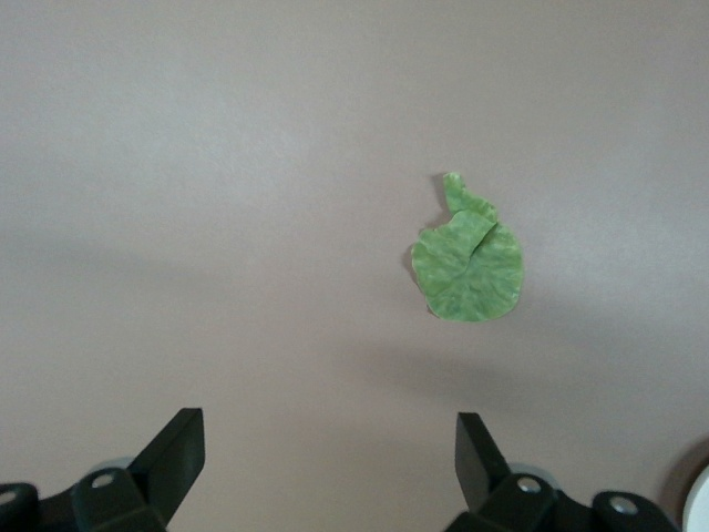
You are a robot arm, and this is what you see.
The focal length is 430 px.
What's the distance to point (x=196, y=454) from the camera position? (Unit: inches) The camera is 5.7 inches from point (x=196, y=454).
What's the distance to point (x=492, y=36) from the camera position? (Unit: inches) The camera is 16.2 inches from point (x=492, y=36).
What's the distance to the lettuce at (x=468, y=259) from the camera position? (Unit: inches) The camera is 16.7 inches from the lettuce at (x=468, y=259).
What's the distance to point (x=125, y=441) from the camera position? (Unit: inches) The camera is 18.1 inches from point (x=125, y=441).
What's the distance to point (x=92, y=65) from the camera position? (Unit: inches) The camera is 16.3 inches from point (x=92, y=65).
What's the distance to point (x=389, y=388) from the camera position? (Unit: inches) The camera is 17.9 inches from point (x=389, y=388).
